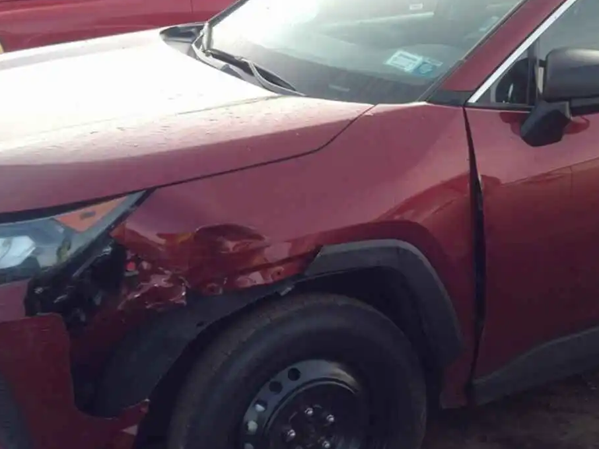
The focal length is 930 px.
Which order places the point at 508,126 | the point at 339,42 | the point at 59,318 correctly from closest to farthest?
the point at 59,318
the point at 508,126
the point at 339,42

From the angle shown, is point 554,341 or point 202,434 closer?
point 202,434

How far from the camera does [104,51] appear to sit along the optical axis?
11.5ft

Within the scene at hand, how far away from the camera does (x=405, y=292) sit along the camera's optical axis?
2603 mm

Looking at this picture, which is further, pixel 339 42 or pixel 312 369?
pixel 339 42

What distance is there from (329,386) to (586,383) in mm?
1570

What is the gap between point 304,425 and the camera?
100 inches

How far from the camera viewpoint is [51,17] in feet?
18.5

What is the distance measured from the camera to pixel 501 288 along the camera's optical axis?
8.85 ft

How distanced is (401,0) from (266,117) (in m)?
0.98

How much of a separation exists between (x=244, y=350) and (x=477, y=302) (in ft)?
2.42

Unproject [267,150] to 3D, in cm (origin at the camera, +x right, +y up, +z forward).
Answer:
(-8, 19, 242)

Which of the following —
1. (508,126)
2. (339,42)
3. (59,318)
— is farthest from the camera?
(339,42)

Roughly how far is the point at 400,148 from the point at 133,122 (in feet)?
2.37

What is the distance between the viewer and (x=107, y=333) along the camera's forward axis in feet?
7.49

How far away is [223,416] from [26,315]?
0.54 meters

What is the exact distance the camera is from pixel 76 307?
7.39 ft

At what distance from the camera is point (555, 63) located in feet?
8.34

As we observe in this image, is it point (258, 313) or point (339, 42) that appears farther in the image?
point (339, 42)

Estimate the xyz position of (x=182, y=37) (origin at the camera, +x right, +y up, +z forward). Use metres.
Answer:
(-0.46, 0.74, 3.79)

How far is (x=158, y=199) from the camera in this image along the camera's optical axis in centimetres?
229

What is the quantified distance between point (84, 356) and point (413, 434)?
3.27ft

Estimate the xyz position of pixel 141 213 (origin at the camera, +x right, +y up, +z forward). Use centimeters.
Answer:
(-37, 3, 227)
